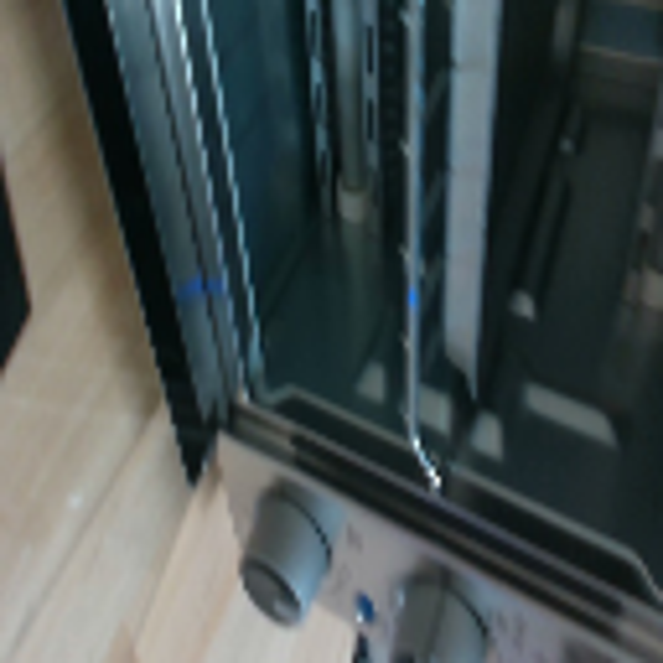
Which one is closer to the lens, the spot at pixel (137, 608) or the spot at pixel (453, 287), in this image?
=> spot at pixel (453, 287)
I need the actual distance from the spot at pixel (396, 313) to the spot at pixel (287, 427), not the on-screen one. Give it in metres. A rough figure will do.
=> 0.06
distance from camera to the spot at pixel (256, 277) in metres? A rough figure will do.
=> 0.27
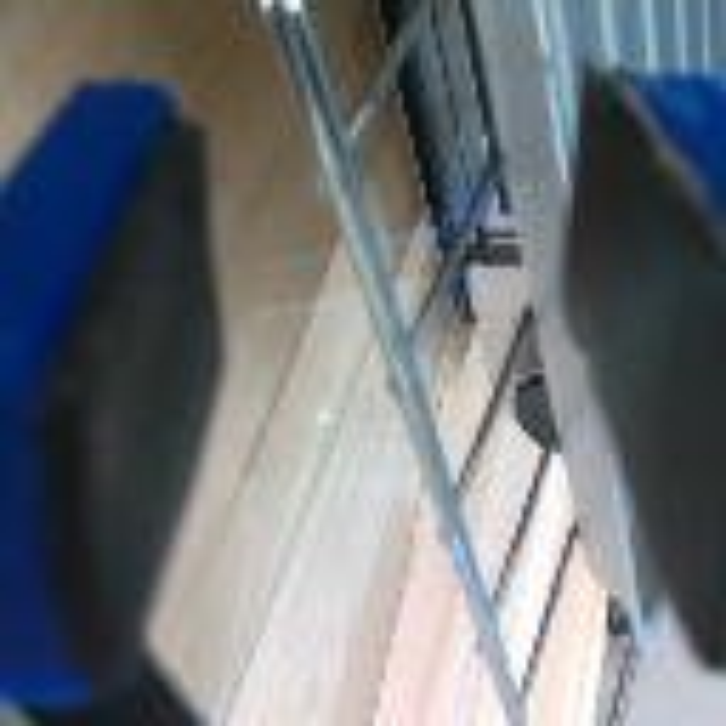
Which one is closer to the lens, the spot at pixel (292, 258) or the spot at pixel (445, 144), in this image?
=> spot at pixel (292, 258)
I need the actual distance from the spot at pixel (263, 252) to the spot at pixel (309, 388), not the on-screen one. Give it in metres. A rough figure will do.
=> 0.03
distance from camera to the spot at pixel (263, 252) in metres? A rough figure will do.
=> 0.19
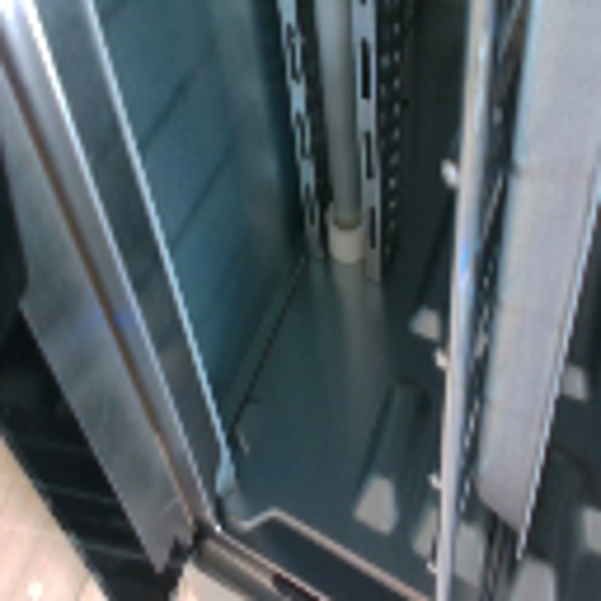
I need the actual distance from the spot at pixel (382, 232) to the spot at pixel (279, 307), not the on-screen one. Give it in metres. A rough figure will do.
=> 0.04
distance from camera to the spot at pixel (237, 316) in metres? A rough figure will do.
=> 0.20
